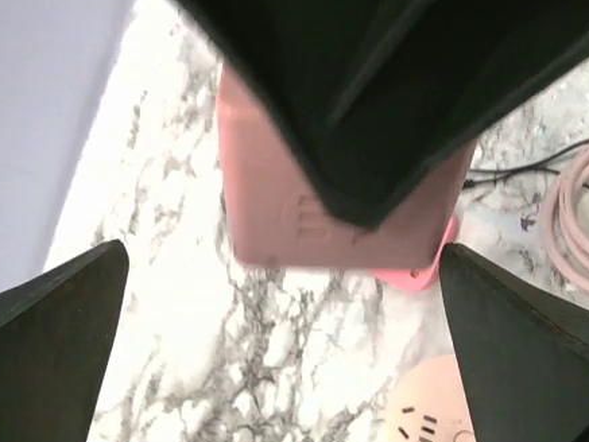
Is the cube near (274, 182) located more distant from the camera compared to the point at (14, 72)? Nope
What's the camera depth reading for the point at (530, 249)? It's roughly 32.8 cm from the lens.
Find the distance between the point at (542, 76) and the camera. It's 7.7 cm away.
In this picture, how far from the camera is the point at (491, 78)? Maybe 8.4 cm.
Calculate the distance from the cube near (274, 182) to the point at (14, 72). It's about 53.4 cm.
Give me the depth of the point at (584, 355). I'd estimate 7.4 cm.
